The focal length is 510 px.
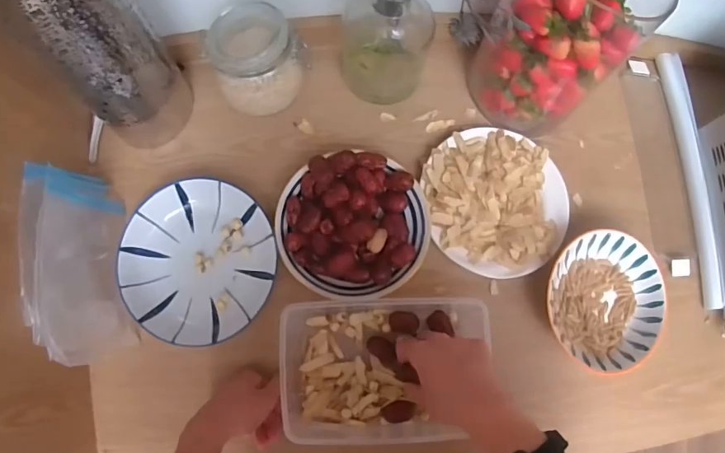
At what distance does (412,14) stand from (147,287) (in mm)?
446

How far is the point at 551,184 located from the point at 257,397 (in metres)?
0.443

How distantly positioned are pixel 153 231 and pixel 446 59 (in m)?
0.439

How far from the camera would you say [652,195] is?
0.645 meters

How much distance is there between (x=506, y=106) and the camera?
61.4 cm

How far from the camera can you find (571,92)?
54.1cm

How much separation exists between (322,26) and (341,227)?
26.4cm

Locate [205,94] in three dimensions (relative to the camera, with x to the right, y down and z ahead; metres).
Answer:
(-0.208, -0.184, 0.648)

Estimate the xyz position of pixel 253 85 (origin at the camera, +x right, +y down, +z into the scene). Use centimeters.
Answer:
(-12.3, -16.6, 56.3)

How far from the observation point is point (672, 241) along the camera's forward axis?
0.630 meters

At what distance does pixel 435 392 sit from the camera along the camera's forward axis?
463mm

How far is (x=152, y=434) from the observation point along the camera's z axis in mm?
562

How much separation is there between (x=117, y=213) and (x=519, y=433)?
0.542m

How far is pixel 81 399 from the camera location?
539mm

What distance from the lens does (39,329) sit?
0.439m

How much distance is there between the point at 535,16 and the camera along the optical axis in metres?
0.445

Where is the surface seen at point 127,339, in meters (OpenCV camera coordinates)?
(-0.297, 0.136, 0.580)
